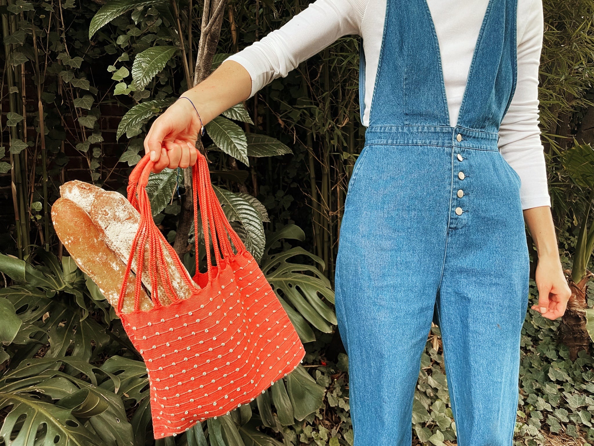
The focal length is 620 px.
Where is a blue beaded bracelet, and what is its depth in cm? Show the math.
Location: (196, 113)
Endpoints: (186, 95), (204, 135)
Apparent size = sqrt((204 - 186)^2 + (135 - 95)^2) = 44 px
True size: about 7.7 cm
Distance from the camera = focal length * true size / apparent size = 620 * 7.7 / 44 = 108.5 cm
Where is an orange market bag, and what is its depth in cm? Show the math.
Location: (204, 322)
Endpoints: (147, 156), (223, 413)
Apparent size = sqrt((223 - 147)^2 + (413 - 156)^2) = 268 px
True size: about 46.0 cm
Distance from the camera = focal length * true size / apparent size = 620 * 46.0 / 268 = 106.4 cm
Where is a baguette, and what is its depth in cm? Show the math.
Location: (123, 238)
Endpoints: (95, 197), (182, 298)
Apparent size = sqrt((182 - 95)^2 + (298 - 197)^2) = 133 px
True size: about 23.8 cm
Distance from the camera = focal length * true size / apparent size = 620 * 23.8 / 133 = 110.9 cm
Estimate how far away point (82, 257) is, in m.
1.109
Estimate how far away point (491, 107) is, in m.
1.206
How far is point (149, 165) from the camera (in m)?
1.012
